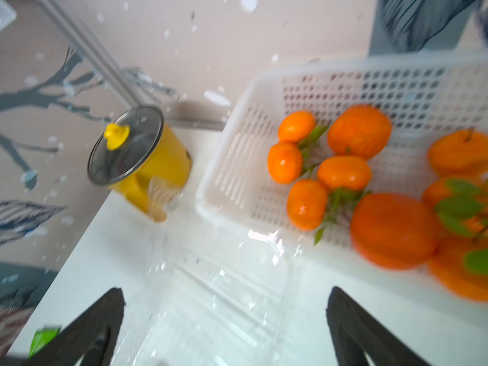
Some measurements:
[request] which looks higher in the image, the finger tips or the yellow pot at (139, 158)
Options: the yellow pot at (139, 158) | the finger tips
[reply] the yellow pot at (139, 158)
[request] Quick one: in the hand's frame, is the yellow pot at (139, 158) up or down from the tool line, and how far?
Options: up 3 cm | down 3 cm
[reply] down 3 cm
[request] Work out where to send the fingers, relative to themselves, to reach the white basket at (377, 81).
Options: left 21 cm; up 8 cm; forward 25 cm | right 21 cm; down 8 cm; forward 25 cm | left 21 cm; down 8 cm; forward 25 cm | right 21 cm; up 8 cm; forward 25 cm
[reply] right 21 cm; up 8 cm; forward 25 cm
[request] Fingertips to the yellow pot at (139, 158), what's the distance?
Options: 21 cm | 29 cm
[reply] 29 cm
